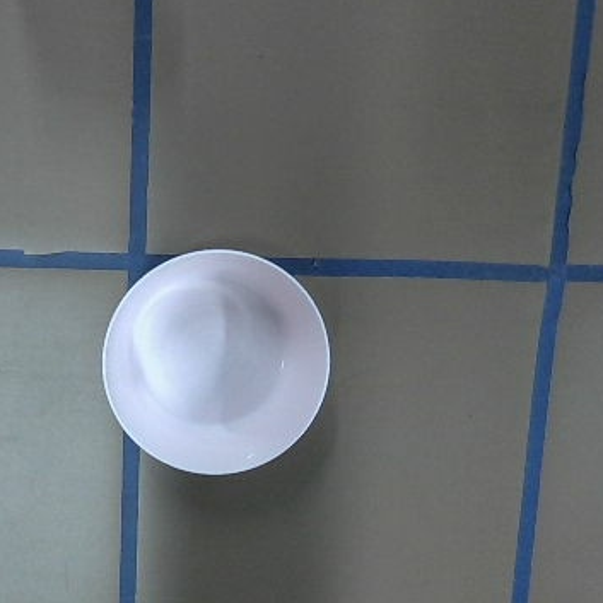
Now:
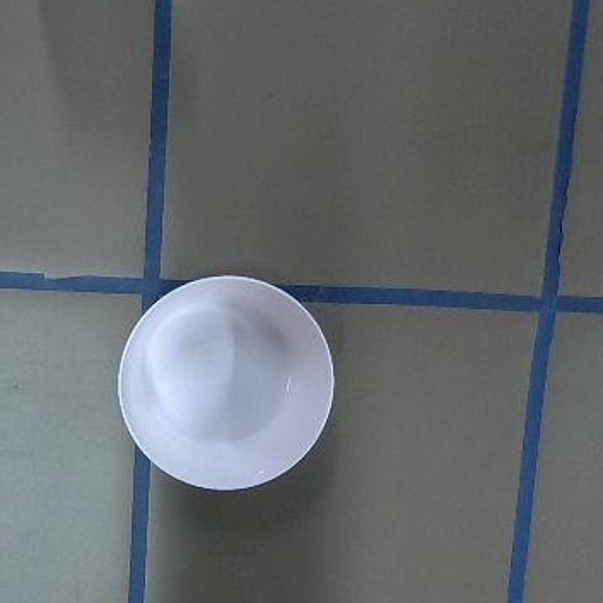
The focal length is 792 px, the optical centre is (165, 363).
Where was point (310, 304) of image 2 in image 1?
[304, 278]
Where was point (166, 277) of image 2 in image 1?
[152, 252]
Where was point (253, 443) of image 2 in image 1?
[247, 424]
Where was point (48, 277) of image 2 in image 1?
[28, 254]
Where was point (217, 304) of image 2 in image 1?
[206, 280]
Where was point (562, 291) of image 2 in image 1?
[572, 260]
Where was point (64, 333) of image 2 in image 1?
[46, 313]
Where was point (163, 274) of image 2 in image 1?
[149, 248]
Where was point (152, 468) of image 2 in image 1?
[141, 453]
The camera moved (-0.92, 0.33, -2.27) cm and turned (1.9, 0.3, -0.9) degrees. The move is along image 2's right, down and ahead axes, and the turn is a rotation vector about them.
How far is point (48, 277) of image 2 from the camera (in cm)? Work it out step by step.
Match in image 1: (28, 254)
Lens distortion: small
With the camera's turn undone = (28, 254) rotated by (-1.9, -0.3, 0.9) degrees = (26, 278)
Disparity in x = 26 - 48 = -22 px
Pixels from centre = 26 - 165 = -139 px
Depth = (focal length * move right - pixels from centre * move ahead) / disparity = (792 * (-0.92) - (-139) * (-2.27)) / (-22) = (-728.64 - 315.53) / (-22) = -1044.17 / (-22) = 47.5 cm
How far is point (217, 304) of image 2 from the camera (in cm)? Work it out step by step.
Match in image 1: (206, 280)
Lens distortion: small
With the camera's turn undone = (206, 280) rotated by (-1.9, -0.3, 0.9) degrees = (203, 307)
Disparity in x = 203 - 217 = -14 px
Pixels from centre = 203 - 165 = 38 px
Depth = (focal length * move right - pixels from centre * move ahead) / disparity = (792 * (-0.92) - 38 * (-2.27)) / (-14) = (-728.64 - (-86.26)) / (-14) = -642.38 / (-14) = 45.9 cm
